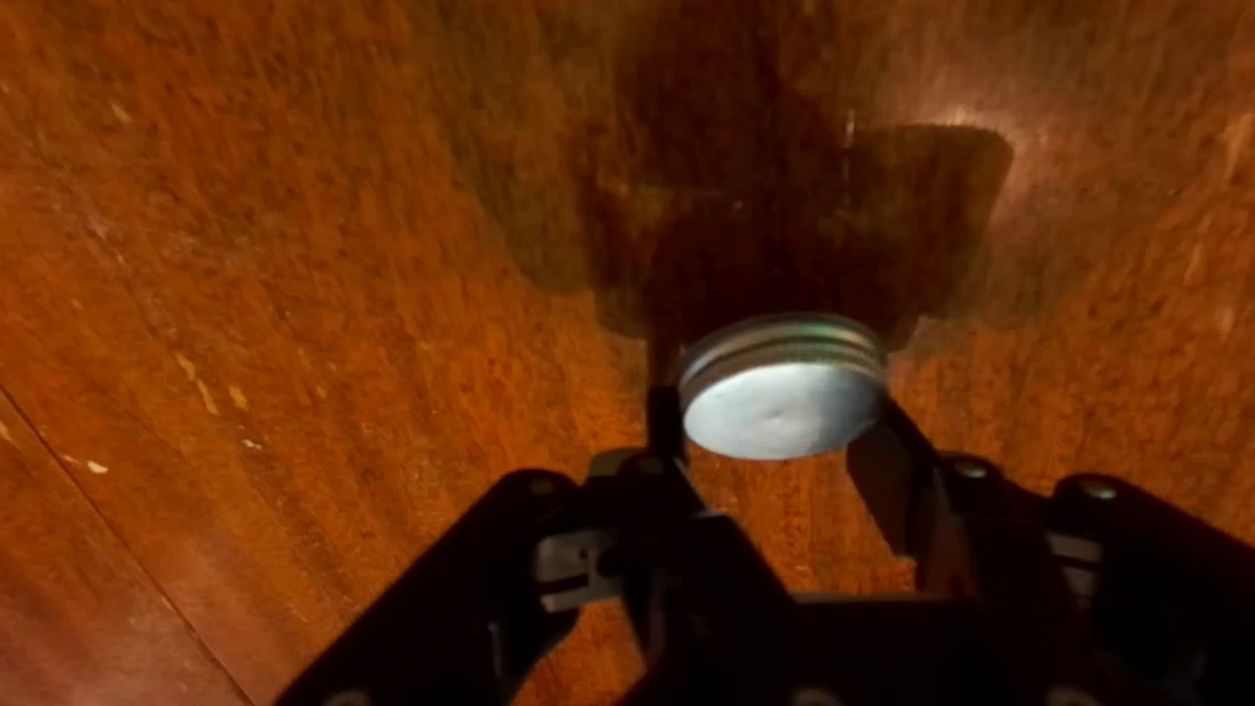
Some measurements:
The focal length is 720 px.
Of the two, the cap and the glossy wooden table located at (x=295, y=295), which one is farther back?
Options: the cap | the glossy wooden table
the glossy wooden table

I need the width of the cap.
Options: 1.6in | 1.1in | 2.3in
1.6in

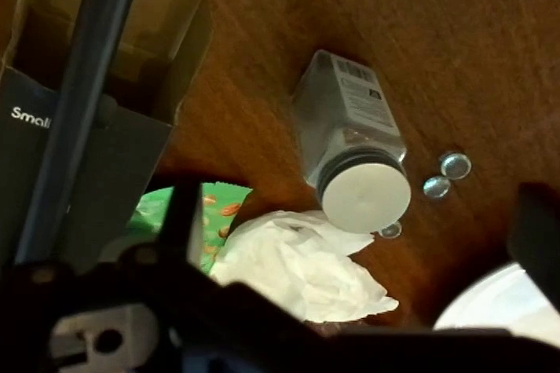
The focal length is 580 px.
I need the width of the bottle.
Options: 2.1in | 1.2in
2.1in

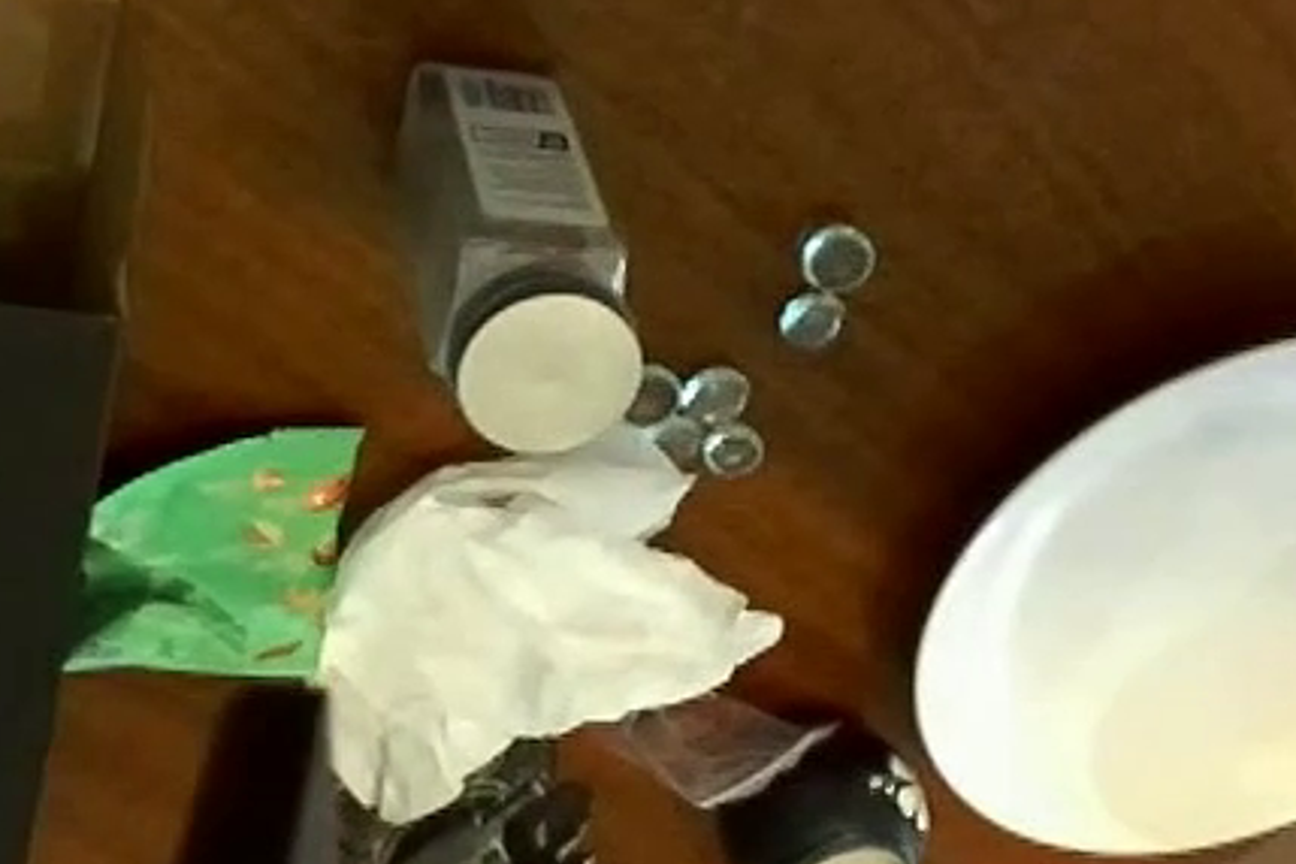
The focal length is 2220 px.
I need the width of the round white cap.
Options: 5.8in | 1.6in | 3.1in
1.6in

